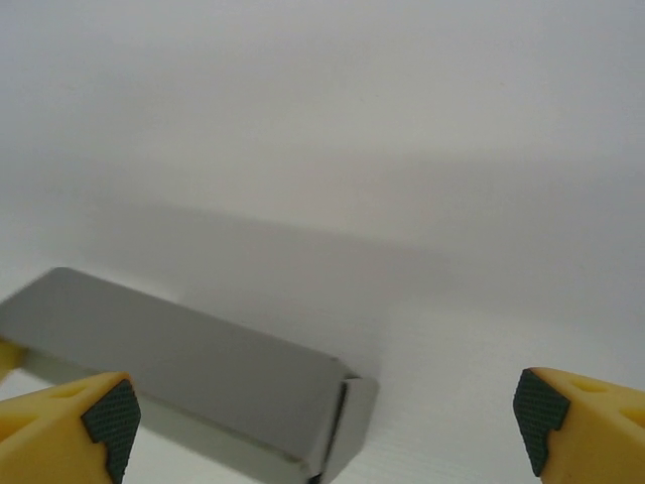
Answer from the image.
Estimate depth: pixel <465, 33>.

29.9 cm

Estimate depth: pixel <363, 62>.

31.2 cm

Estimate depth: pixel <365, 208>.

27.1 cm

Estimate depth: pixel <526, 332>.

22.3 cm

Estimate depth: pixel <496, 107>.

27.3 cm

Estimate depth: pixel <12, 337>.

15.6 cm

